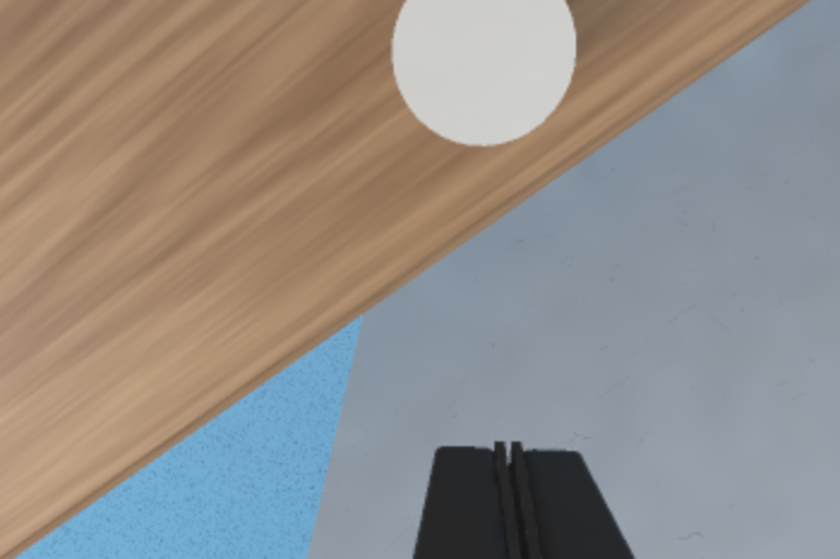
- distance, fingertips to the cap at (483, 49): 0.049 m
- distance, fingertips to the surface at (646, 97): 0.047 m
